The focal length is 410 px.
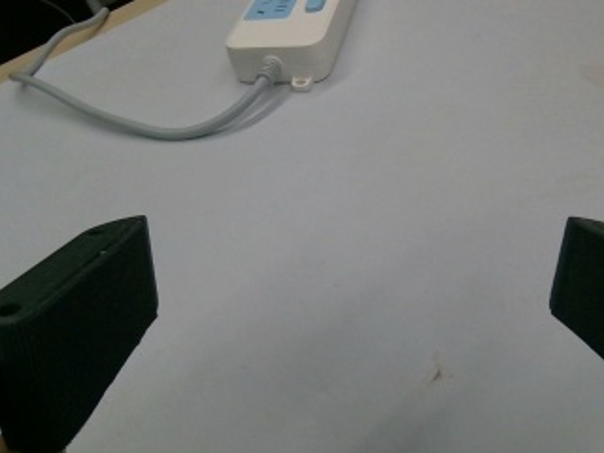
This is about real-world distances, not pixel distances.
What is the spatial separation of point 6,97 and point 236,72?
0.694 ft

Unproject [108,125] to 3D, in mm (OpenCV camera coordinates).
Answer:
(-137, -72, 295)

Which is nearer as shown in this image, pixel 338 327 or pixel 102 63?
pixel 338 327

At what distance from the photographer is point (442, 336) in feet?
0.519

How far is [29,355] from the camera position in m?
0.060

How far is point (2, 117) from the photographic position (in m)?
0.330

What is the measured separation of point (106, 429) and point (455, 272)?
156 millimetres

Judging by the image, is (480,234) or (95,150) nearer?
(480,234)

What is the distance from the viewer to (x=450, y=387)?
0.147m

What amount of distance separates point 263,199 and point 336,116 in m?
0.074

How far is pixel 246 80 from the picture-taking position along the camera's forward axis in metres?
0.288

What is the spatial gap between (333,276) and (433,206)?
61mm

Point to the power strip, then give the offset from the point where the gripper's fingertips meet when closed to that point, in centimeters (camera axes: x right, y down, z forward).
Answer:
(291, 33), offset (-2.3, -13.3, 15.5)

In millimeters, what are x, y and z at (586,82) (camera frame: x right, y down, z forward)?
(164, -83, 226)

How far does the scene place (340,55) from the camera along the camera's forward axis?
29.0cm

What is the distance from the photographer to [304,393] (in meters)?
0.157

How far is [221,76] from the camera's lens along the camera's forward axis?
0.304m

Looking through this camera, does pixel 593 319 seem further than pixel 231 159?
No
